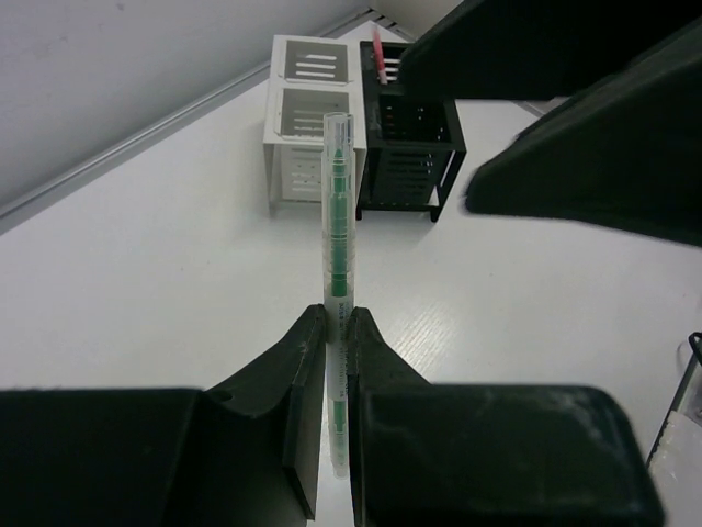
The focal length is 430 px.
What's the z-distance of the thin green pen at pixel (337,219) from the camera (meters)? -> 0.122
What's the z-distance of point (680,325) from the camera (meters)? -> 0.517
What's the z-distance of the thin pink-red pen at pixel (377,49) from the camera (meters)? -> 0.525
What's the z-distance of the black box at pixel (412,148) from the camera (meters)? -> 0.451
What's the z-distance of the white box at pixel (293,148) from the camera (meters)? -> 0.449
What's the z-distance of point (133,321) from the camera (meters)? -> 0.458
